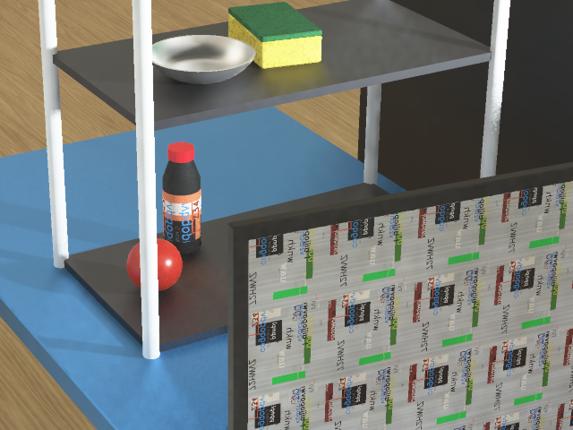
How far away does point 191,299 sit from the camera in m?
1.625

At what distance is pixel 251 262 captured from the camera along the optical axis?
2.669 feet

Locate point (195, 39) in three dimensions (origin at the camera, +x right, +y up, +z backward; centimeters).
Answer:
(-9.7, 18.8, -158.3)

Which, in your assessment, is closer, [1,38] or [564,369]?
[564,369]

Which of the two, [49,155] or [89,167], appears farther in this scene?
[89,167]

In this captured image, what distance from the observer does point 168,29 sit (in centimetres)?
510.3

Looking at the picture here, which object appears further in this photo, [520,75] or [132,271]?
[520,75]

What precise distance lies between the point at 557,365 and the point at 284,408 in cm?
19.1

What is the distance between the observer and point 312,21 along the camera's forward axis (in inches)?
67.45

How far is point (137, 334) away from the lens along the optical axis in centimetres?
155.9

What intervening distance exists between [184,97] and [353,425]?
661 millimetres

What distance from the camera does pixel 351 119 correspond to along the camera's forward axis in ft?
14.379

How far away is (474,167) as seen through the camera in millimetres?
2071

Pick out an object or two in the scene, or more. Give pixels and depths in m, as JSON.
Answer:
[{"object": "sponge", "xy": [276, 34], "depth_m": 1.558}]

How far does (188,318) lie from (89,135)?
2.714 metres

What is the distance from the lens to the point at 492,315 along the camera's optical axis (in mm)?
902

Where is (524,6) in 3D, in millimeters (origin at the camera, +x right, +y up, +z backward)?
(306, 268, -1904)

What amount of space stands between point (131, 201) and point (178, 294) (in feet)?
0.889
